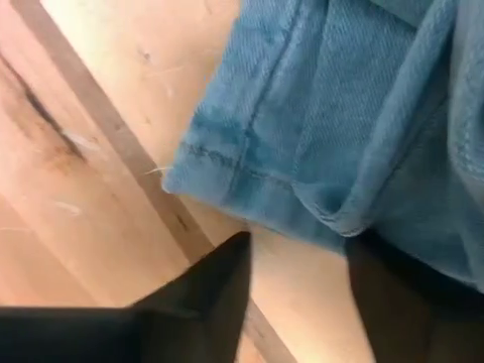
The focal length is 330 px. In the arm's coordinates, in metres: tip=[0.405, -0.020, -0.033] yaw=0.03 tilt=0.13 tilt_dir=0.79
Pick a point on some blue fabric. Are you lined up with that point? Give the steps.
Blue fabric: pixel (383, 120)
Spot straight below the gripper: (303, 241)
Error right in the picture: about 0.017 m
Error up in the picture: about 0.041 m
Picture right, in the arm's axes = (cos(yaw), sin(yaw)) = (cos(0.03), sin(0.03)) = (1.000, 0.030)
Picture up, in the arm's axes = (-sin(yaw), cos(yaw)) = (-0.030, 1.000)
Move = error right * picture right + error up * picture up = 0.017 * (1.000, 0.030) + 0.041 * (-0.030, 1.000) = (0.016, 0.042) m
Target = tip + move = (0.405, -0.020) + (0.016, 0.042) = (0.421, 0.022) m
Distance to move = sqrt(0.016^2 + 0.042^2) = 0.045 m
Lined up (within 0.02 m)? 0.045 >= 0.02, so no
